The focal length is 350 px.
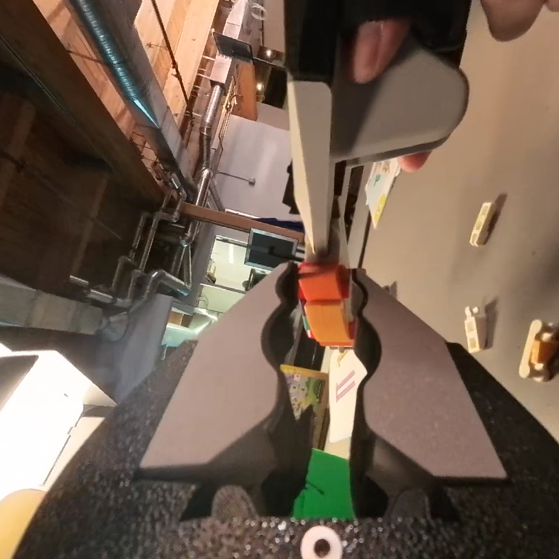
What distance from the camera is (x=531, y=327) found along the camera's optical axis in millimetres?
113

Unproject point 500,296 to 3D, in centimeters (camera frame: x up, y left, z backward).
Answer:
(-0.8, -10.2, -14.9)

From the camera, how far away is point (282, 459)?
0.082 meters

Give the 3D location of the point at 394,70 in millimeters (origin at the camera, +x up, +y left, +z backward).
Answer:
(68, -39, -117)

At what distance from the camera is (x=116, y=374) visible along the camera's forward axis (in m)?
4.758

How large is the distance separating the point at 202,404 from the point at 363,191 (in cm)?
62.1

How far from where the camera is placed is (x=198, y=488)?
6.1 cm

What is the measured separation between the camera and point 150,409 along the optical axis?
0.251ft

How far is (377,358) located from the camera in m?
0.087

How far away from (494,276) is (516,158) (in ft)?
0.197

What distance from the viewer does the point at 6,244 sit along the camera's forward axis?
3.540 metres

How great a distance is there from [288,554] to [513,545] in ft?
0.113

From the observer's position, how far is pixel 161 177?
16.962 ft

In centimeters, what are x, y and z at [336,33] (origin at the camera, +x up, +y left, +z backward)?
(7.4, -1.8, -11.1)

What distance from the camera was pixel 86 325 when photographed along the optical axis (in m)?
3.975
